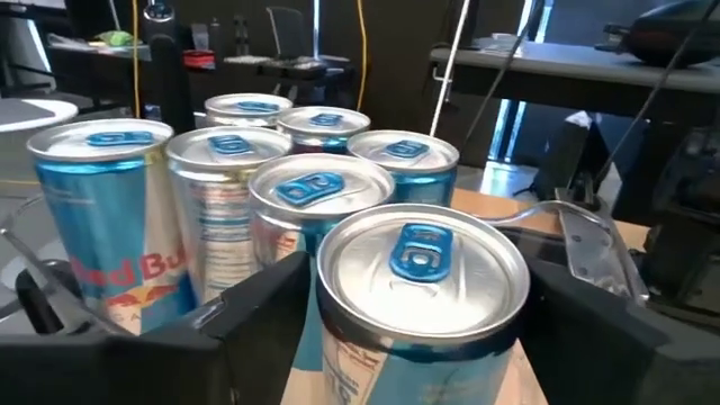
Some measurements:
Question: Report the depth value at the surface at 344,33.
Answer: 266.5 centimetres.

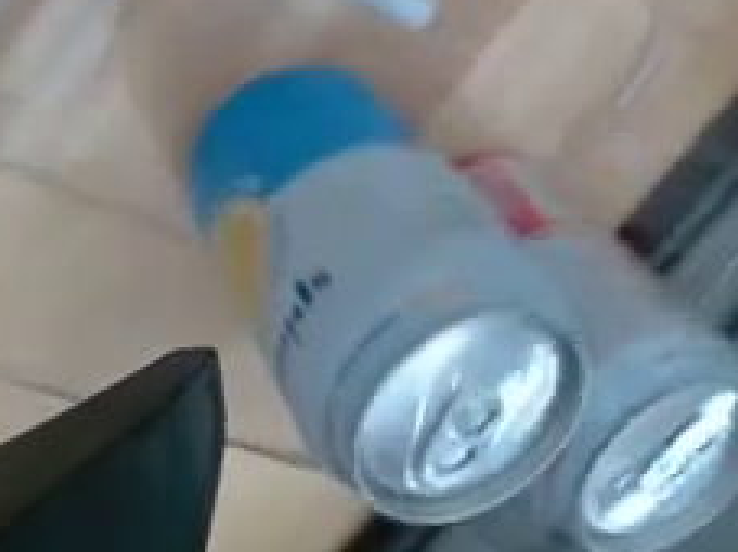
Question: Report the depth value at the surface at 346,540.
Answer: 40.5 centimetres.

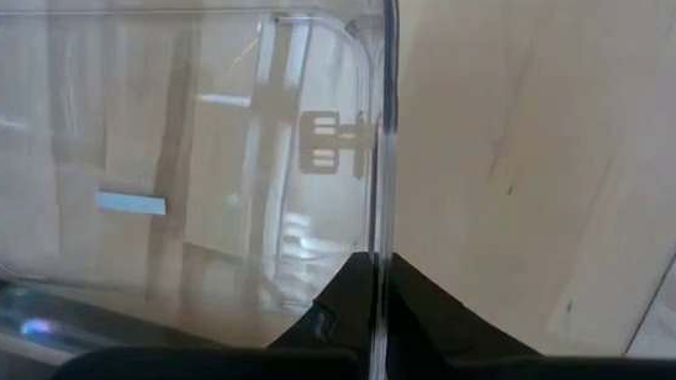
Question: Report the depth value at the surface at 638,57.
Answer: 16.3 centimetres.

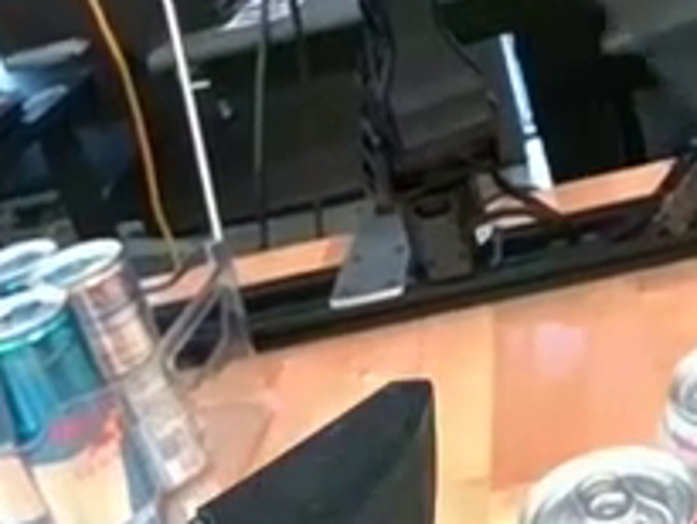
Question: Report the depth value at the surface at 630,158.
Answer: 108.6 centimetres.

